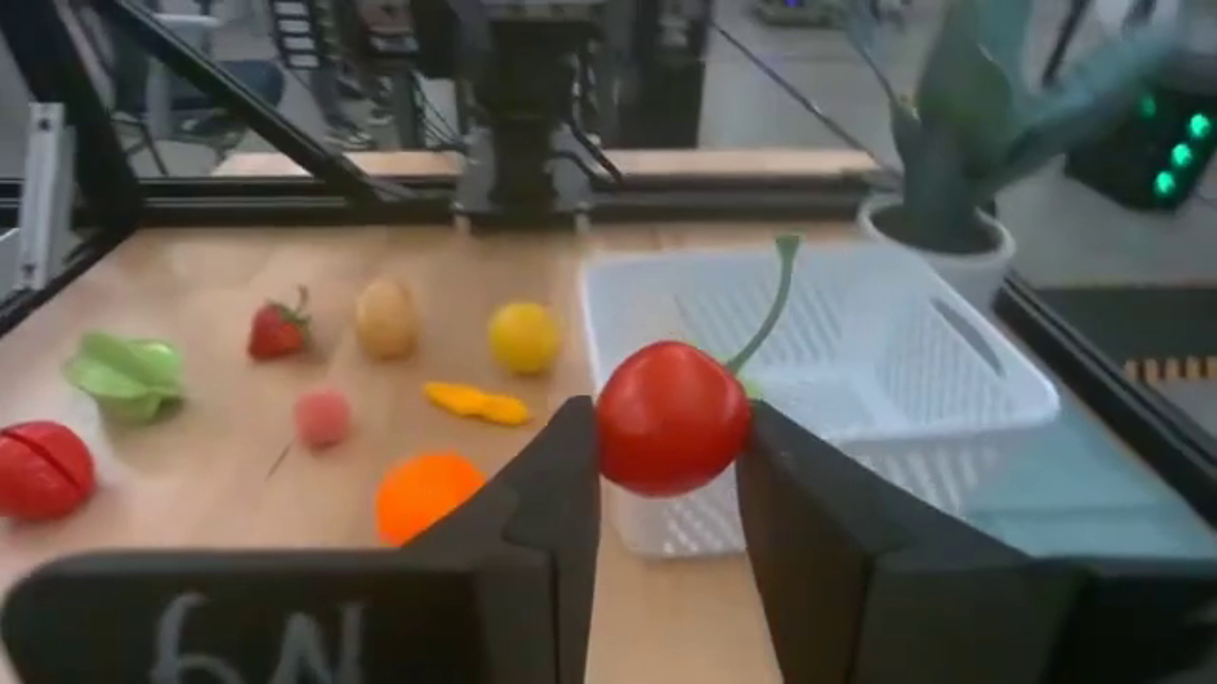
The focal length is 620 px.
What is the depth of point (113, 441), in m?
0.343
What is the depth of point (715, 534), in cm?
27.4
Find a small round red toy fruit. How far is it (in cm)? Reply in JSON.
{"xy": [48, 477], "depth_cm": 29.0}
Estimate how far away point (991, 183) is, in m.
0.365
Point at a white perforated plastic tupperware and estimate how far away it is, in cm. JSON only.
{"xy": [885, 367], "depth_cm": 37.6}
